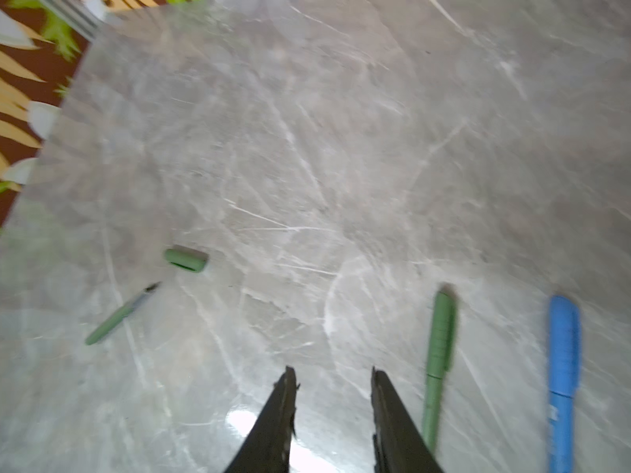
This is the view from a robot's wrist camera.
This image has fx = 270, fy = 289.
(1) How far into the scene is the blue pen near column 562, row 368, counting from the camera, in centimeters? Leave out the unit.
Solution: 16.3
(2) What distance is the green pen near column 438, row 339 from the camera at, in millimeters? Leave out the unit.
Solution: 196
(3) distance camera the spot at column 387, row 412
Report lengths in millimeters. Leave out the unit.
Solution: 73
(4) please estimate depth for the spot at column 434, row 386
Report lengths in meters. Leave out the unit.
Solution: 0.191
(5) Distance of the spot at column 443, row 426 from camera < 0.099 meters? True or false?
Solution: False
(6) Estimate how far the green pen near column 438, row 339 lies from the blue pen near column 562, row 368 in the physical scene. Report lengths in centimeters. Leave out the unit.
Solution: 7.4
